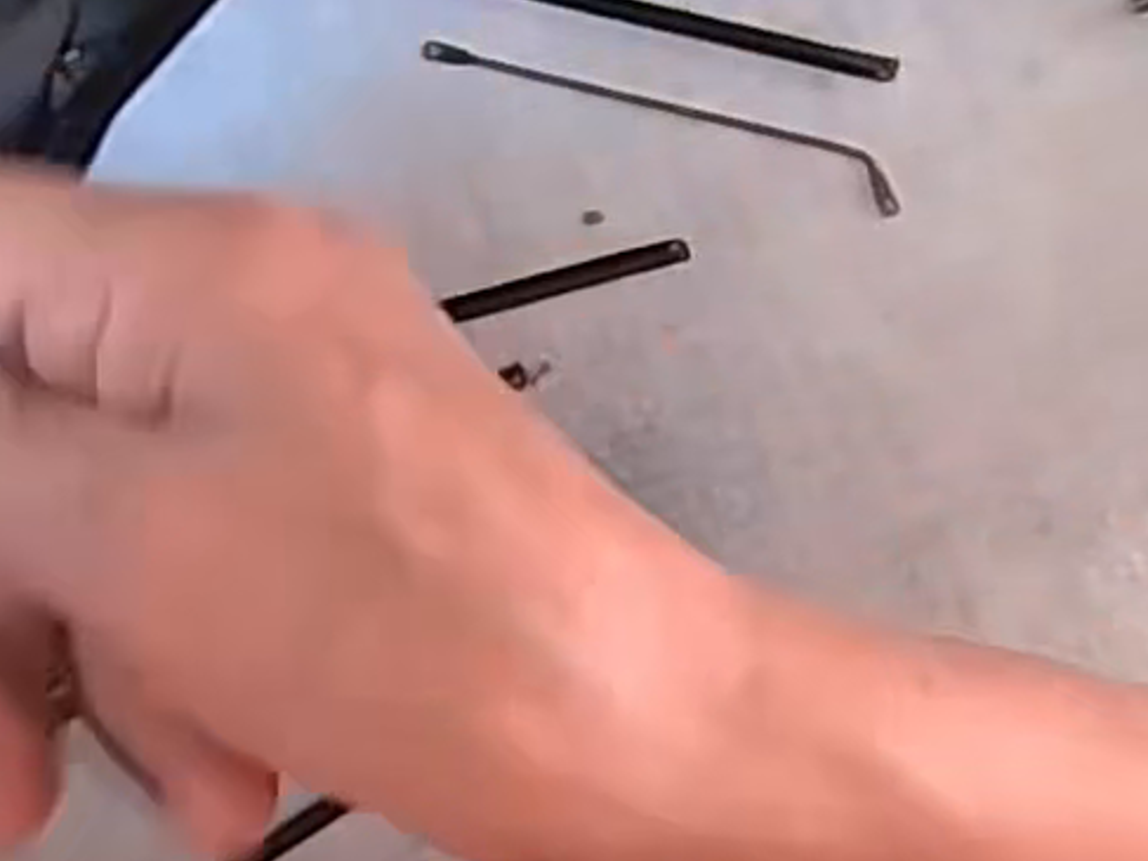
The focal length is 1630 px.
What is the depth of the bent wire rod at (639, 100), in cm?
28.7
